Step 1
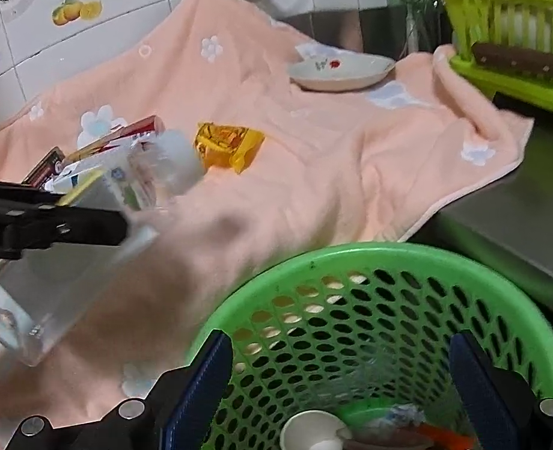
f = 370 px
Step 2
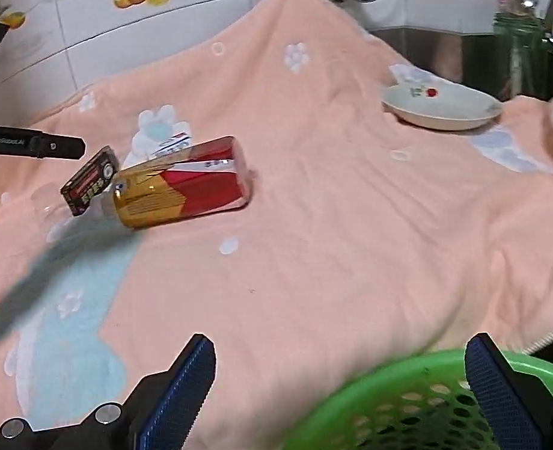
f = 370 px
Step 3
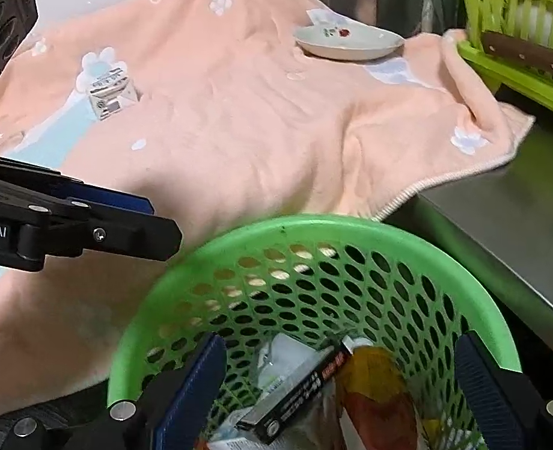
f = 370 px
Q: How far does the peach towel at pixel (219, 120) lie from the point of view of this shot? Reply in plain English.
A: Looks like 39.0 cm.
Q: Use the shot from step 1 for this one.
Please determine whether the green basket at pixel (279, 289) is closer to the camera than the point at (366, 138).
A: yes
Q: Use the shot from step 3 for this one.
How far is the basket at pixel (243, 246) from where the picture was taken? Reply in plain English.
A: Somewhere near 30.6 cm.
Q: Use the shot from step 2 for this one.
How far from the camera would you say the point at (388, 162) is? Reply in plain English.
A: That's 39.4 cm.
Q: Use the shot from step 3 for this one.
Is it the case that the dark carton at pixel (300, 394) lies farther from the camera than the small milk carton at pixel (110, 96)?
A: no
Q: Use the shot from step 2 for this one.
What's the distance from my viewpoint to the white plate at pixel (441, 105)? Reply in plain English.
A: About 52.2 cm.
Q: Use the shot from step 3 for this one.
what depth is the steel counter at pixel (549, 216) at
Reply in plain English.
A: Approximately 23.6 cm.
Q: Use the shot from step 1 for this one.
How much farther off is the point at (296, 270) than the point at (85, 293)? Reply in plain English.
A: Looks like 12.0 cm.
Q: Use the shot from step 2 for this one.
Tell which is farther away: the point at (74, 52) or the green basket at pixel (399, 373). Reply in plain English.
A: The point at (74, 52), I'd say.
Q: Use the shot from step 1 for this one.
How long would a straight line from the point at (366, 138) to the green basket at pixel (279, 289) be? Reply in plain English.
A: 17.4 cm or so.
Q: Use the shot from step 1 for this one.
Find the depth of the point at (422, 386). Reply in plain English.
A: 35.8 cm or so.
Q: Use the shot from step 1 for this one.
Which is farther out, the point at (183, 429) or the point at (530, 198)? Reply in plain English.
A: The point at (530, 198) lies farther out.
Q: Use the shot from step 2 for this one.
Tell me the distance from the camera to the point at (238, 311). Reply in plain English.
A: Looks like 26.6 cm.
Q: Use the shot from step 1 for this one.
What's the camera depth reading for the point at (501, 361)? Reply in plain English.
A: Its depth is about 23.6 cm.
